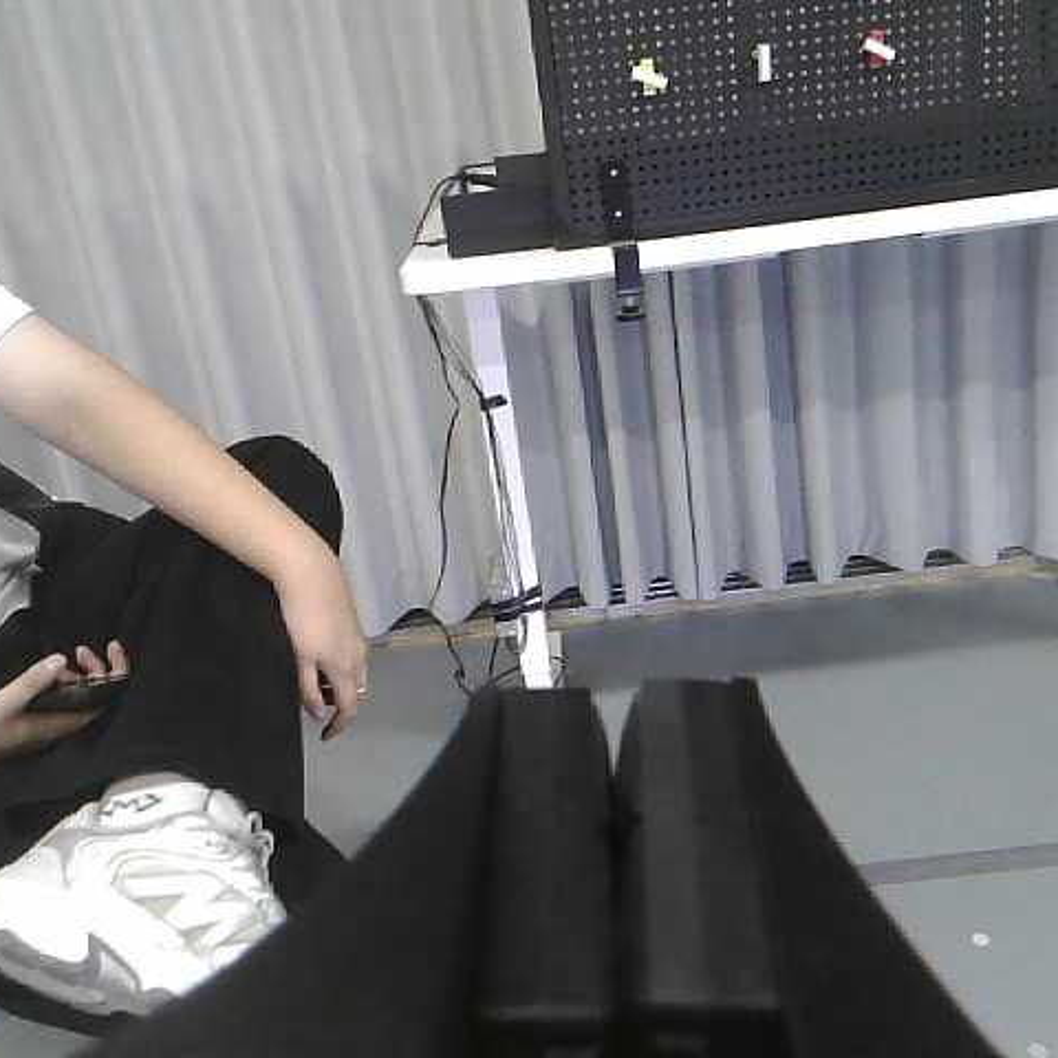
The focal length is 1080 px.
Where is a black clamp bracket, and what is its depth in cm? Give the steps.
Position in the image: (618, 203)
Opposite edges: (611, 159), (633, 321)
Size in the image = √((633 − 611)² + (321 − 159)²) = 163 px
True size ≈ 18.1 cm
Distance = focal length × true size / size in the image = 1080 × 18.1 / 163 = 119.9 cm
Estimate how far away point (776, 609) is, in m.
2.14
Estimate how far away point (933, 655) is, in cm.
191.8
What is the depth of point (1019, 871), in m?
1.40
